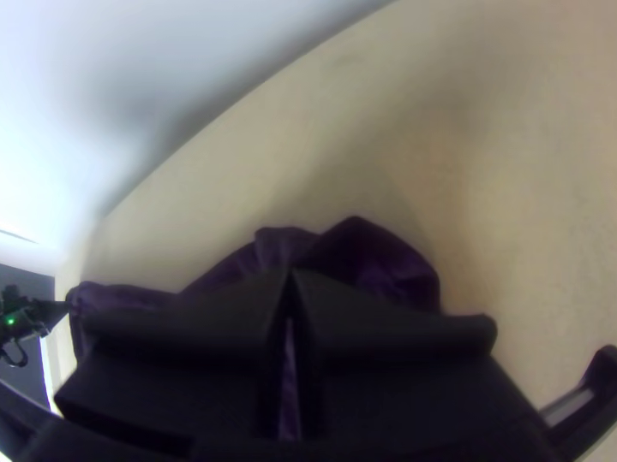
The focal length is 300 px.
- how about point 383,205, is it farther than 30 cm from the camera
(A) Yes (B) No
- B
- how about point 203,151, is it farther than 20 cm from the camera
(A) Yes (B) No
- A
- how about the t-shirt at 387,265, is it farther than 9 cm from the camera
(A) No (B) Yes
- B
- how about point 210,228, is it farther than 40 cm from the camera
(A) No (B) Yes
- A
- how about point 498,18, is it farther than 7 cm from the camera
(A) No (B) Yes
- B
